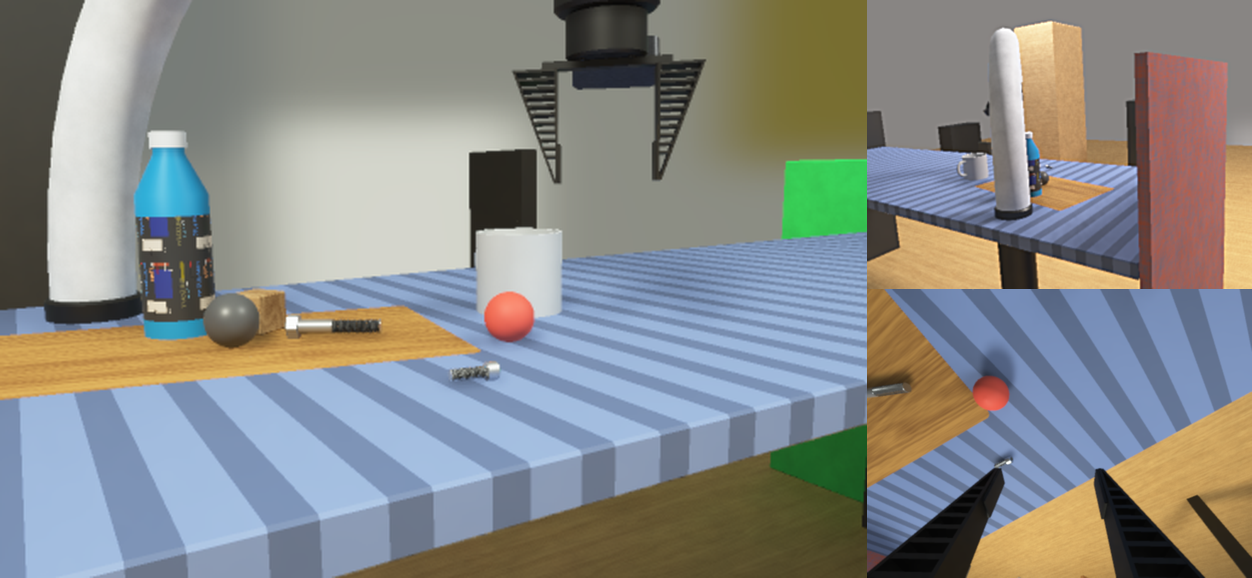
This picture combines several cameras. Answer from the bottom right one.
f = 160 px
Depth to the surface at [904, 400], please. In meters, please. Tell me briefly.
Roughly 0.215 m from the viewpoint.

Depth to the ball @ [990, 393], please. In meters, please. Tell me briefly.
Roughly 0.171 m from the viewpoint.

Depth to the bolt @ [1007, 460], please. In meters, please. Tell me briefly.
Roughly 0.254 m from the viewpoint.

Depth to the surface at [1020, 569], please. In meters, please. Tell me briefly.
Roughly 2.044 m from the viewpoint.

